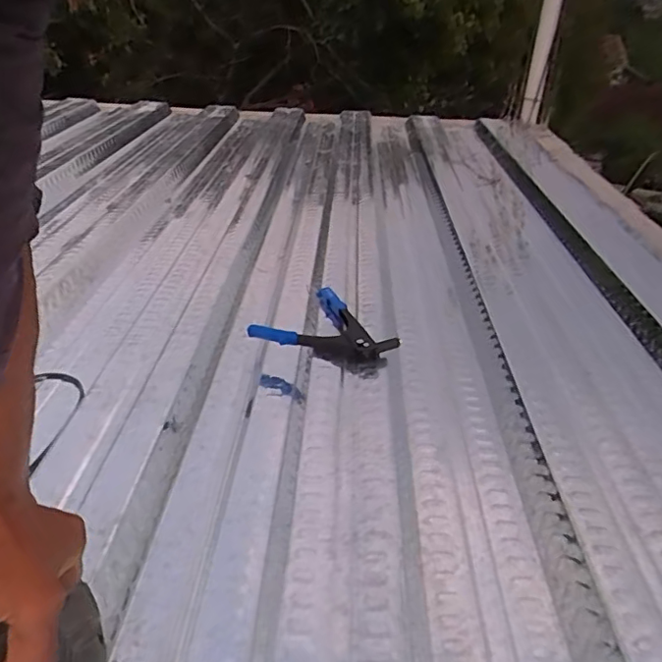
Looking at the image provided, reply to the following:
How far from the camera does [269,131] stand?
8.145ft

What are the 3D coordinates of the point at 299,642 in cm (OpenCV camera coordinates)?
(-3.0, 29.6, 52.4)

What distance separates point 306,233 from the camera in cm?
152.7

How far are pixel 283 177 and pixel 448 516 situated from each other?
5.034 ft

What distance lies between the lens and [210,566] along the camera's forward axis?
0.651 m

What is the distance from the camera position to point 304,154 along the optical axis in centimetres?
226.3

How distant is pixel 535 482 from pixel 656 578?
0.181 meters

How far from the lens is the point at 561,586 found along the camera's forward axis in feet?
2.043

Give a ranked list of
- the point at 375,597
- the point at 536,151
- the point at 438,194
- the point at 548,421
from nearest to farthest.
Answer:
1. the point at 375,597
2. the point at 548,421
3. the point at 438,194
4. the point at 536,151

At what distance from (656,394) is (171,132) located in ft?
6.751

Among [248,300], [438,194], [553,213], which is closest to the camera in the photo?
[248,300]

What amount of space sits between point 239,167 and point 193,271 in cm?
93.5

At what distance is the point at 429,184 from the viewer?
6.453 ft

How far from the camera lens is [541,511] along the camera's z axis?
2.345ft

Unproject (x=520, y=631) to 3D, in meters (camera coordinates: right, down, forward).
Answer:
(0.201, 0.319, 0.588)

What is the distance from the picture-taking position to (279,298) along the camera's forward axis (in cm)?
121.0

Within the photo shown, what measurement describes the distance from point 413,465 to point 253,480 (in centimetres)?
22.8

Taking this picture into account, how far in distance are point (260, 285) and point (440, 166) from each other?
1.156 m

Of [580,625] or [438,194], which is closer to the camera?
[580,625]

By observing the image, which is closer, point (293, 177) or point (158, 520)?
point (158, 520)

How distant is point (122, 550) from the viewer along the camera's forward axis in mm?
642

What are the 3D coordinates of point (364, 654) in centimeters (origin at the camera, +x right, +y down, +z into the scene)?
(3.2, 30.5, 52.0)

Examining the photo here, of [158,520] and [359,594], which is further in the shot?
[158,520]
